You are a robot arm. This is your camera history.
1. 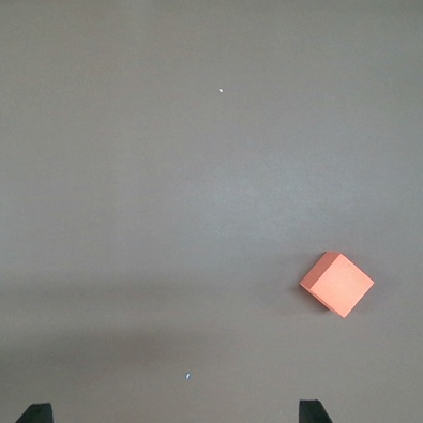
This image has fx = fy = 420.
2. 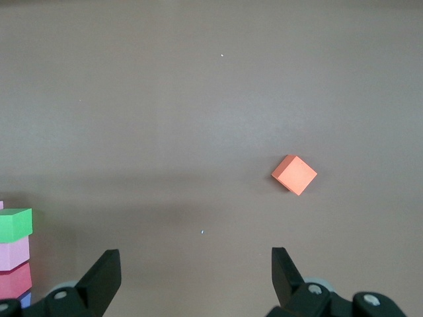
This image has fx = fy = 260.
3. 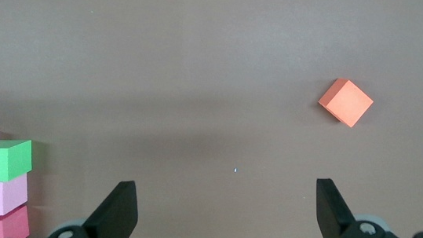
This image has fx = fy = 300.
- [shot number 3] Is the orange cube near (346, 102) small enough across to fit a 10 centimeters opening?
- yes
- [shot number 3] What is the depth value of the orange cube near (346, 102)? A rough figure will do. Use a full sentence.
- The orange cube near (346, 102) lies at roughly 53 centimeters from the camera.
